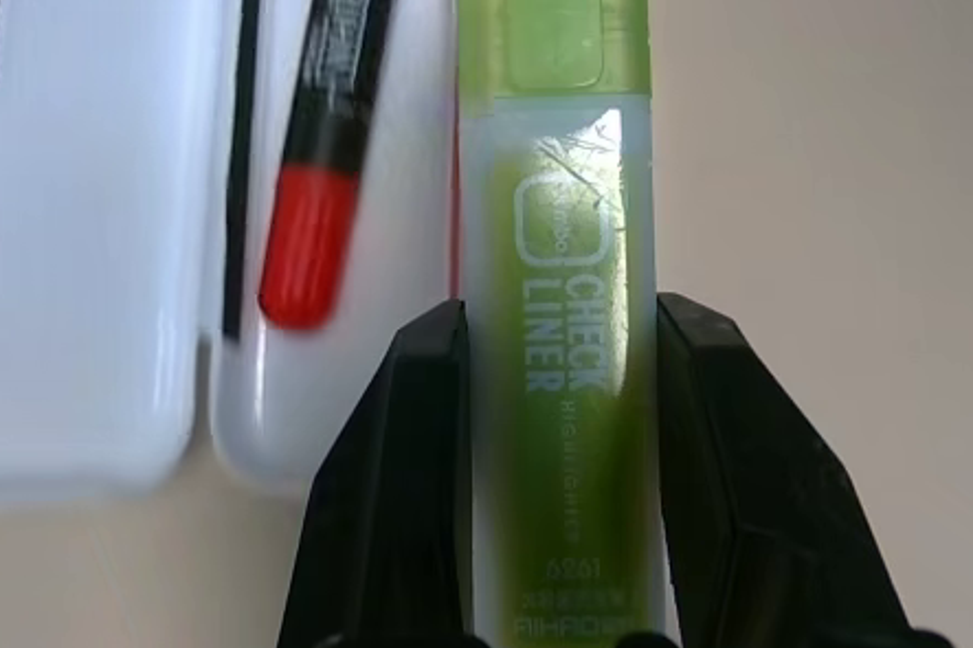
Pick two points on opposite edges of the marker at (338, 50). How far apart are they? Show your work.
True span ≈ 1.6 cm
Opposite edges: (303, 44), (381, 59)
Span in pixels = √((381 − 303)² + (59 − 44)²) = 79 px
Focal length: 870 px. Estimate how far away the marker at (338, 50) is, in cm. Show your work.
Distance from the camera = focal length × true span ÷ span in pixels = 870 × 1.6 ÷ 79 = 17.6 cm
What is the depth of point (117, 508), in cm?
17.9
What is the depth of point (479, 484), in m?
0.111
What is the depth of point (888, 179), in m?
0.185
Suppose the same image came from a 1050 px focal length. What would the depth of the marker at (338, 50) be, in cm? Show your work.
Distance from the camera = focal length × true span ÷ span in pixels = 1050 × 1.6 ÷ 79 = 21.3 cm
